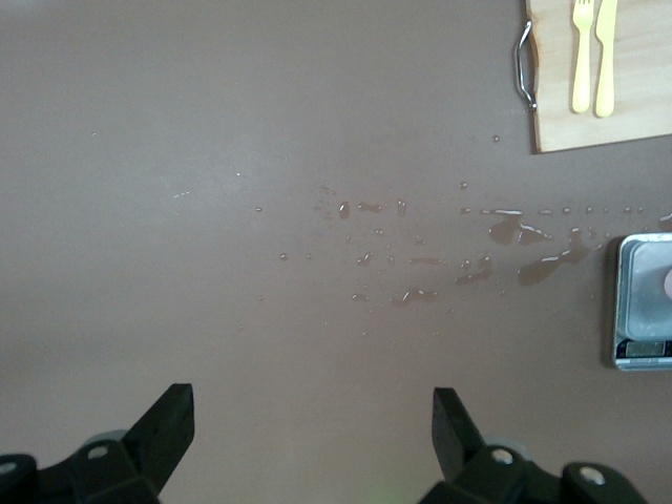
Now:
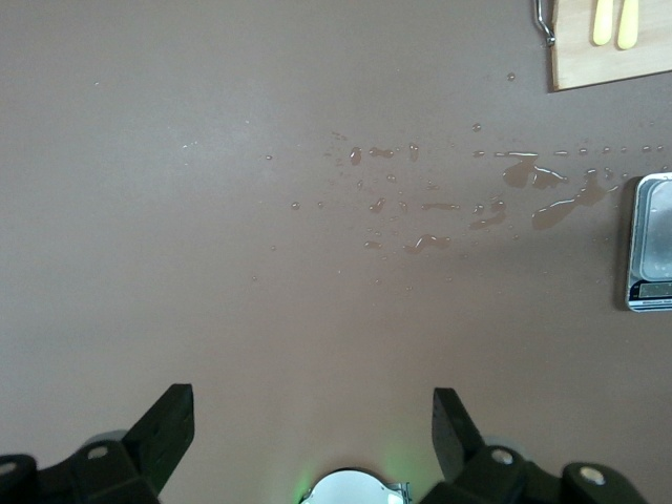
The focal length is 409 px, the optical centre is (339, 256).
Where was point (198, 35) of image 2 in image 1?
[195, 91]
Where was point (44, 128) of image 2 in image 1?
[39, 175]
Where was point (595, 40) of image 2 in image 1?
[575, 108]
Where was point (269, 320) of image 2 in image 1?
[254, 370]
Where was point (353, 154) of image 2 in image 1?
[342, 208]
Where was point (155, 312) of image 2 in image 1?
[139, 359]
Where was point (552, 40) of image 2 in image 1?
[534, 106]
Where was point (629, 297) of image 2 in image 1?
[616, 355]
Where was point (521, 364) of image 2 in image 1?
[509, 421]
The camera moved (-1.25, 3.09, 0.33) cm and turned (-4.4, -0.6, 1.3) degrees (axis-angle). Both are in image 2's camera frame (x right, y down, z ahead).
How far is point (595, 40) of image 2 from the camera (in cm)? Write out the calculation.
Same point in image 1: (575, 108)
Lens distortion: small
Without the rotation = (575, 108) rotated by (4.4, 0.6, -1.3) degrees = (585, 65)
Disparity in y = 65 - 40 = 25 px
Pixels from centre = 65 - 256 = -191 px
Depth = (focal length · move down - pixels from centre · move ahead) / disparity = (409 · 3.09 - (-191) · 0.33) / 25 = (1263.81 - (-63.03)) / 25 = 1326.84 / 25 = 53.1 cm
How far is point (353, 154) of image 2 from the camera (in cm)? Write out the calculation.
Same point in image 1: (342, 208)
Lens distortion: small
Without the rotation = (342, 208) rotated by (4.4, 0.6, -1.3) degrees = (345, 176)
Disparity in y = 176 - 154 = 22 px
Pixels from centre = 176 - 256 = -80 px
Depth = (focal length · move down - pixels from centre · move ahead) / disparity = (409 · 3.09 - (-80) · 0.33) / 22 = (1263.81 - (-26.4)) / 22 = 1290.21 / 22 = 58.6 cm
